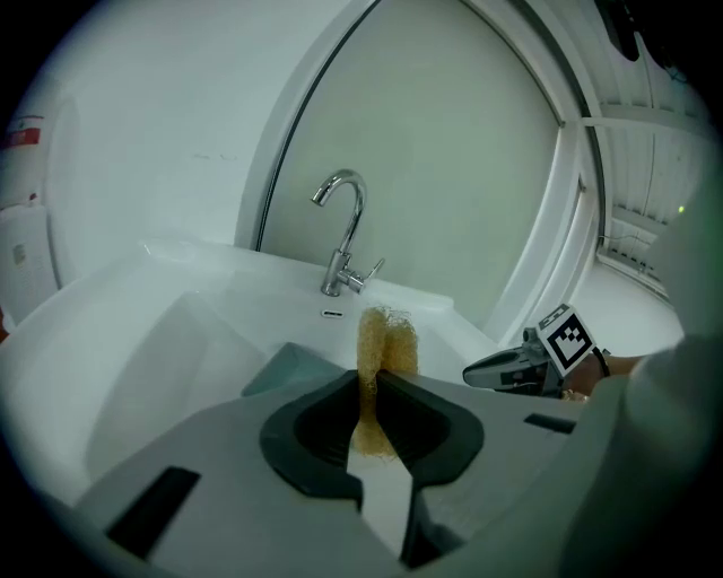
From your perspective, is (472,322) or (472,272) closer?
(472,272)

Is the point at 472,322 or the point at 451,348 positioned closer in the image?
the point at 451,348

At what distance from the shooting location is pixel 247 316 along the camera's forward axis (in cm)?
30.1

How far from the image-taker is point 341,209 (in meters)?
0.531

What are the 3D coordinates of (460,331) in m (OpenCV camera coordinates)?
(0.331, 0.148, 0.526)

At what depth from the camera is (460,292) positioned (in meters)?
0.922

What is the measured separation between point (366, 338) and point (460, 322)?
1.985 ft

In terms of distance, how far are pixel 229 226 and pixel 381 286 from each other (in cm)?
42.5

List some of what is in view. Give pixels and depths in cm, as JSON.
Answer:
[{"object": "scrubber", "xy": [384, 351], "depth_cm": 10.9}, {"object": "pan", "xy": [292, 369], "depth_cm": 32.1}]

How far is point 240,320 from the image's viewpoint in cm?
29.5

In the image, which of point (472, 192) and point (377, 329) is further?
point (472, 192)

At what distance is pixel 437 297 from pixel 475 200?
532mm

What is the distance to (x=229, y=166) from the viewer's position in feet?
0.863

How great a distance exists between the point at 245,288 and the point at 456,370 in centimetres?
51.3

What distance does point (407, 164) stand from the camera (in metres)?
0.527

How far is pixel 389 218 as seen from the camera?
1.959ft

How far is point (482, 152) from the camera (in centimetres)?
58.7

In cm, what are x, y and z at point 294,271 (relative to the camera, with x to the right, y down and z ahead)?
(-16.7, -4.0, 39.7)
